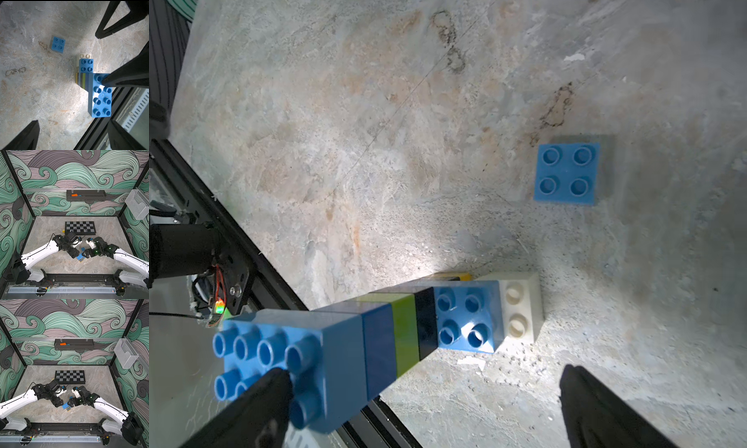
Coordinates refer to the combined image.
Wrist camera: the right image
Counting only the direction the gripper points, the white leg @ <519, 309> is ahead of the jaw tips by 0.06 m.
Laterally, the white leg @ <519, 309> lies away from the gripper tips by 0.05 m right.
